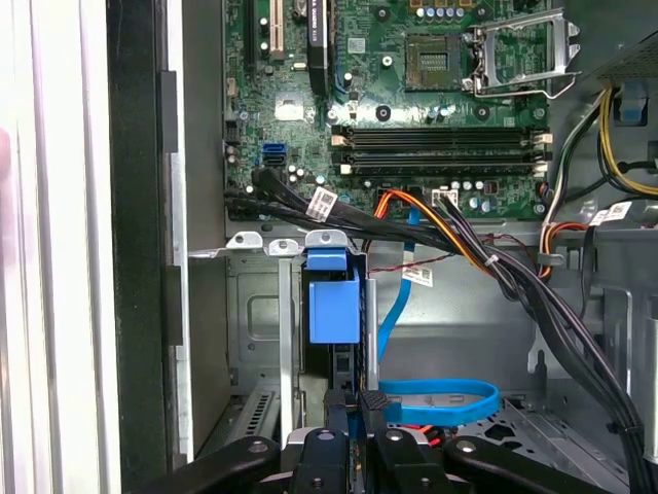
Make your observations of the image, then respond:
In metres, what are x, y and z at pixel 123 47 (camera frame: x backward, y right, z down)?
(-0.153, -0.077, -0.078)

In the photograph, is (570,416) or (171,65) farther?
(570,416)

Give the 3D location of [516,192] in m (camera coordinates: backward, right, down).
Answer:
(-0.311, 0.145, -0.046)

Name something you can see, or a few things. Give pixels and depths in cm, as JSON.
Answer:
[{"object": "disk", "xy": [335, 310], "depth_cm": 17.3}]

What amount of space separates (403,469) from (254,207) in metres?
0.206

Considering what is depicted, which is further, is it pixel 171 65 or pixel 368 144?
pixel 368 144

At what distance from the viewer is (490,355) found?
0.332 meters

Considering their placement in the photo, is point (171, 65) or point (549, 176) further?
point (549, 176)

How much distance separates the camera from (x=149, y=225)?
0.155 meters

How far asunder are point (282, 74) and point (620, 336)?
287mm

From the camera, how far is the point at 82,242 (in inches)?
13.09

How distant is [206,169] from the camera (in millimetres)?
256

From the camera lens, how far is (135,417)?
0.517 feet

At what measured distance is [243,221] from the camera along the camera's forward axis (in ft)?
1.045

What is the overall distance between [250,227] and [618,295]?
0.258 metres

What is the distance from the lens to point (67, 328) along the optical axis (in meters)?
0.335

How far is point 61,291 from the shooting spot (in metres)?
0.334

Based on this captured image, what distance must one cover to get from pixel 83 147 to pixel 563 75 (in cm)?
37.2
